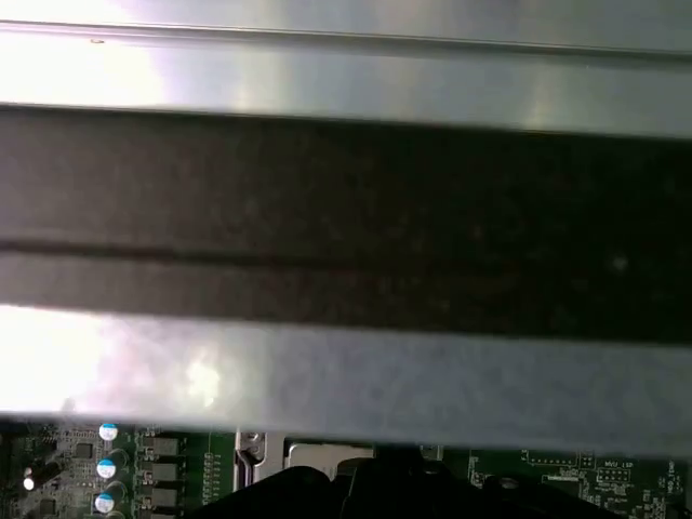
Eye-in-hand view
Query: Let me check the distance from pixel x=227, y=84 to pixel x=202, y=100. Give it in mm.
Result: 13 millimetres
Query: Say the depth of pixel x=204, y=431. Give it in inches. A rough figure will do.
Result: 7 inches
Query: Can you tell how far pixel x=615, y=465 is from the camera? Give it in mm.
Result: 173 millimetres
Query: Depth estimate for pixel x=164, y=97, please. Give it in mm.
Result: 194 millimetres
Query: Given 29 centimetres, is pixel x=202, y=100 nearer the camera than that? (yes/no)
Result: yes
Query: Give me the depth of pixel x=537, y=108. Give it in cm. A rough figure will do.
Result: 19 centimetres
